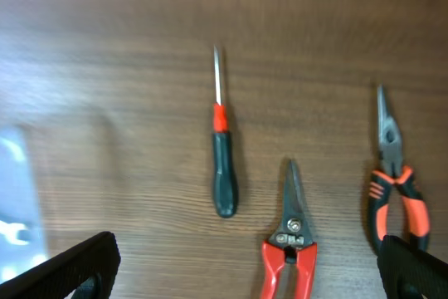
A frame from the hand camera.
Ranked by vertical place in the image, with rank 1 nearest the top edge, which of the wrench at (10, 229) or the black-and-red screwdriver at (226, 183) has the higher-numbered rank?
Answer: the wrench
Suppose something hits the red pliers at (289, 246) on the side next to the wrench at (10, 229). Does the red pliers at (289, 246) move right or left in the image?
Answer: right
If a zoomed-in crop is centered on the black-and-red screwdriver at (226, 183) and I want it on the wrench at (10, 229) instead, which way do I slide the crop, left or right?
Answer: left
